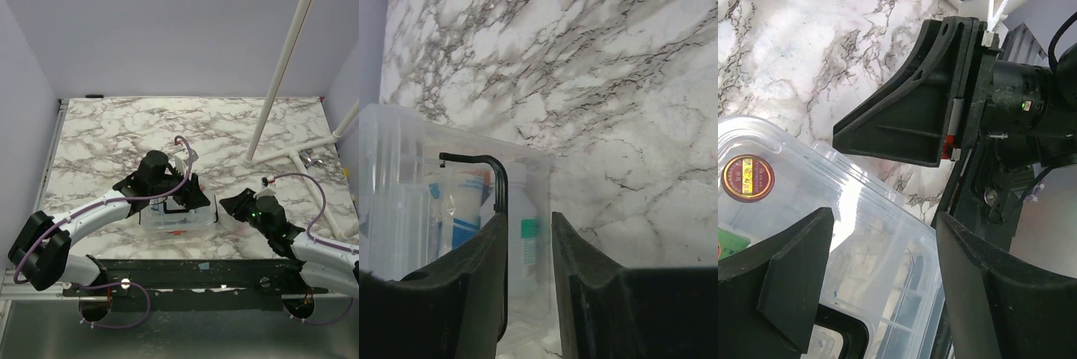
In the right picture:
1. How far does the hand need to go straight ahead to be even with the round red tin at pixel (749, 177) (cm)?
About 1.3 centimeters
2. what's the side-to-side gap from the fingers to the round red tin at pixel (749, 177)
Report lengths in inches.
2.5 inches left
